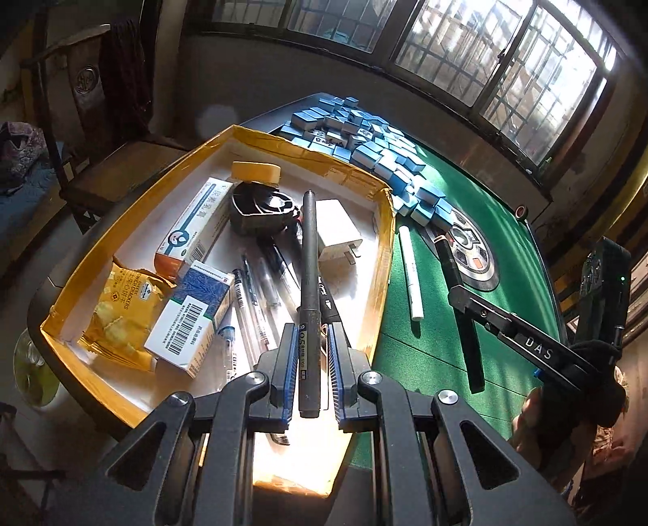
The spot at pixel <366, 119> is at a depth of 0.518 meters.
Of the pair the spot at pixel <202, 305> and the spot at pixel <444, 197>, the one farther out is the spot at pixel <444, 197>.
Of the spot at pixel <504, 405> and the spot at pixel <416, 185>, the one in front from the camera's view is the spot at pixel <504, 405>.
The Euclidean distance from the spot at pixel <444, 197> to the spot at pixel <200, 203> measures 0.439 meters.
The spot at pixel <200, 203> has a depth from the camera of 0.222 meters.
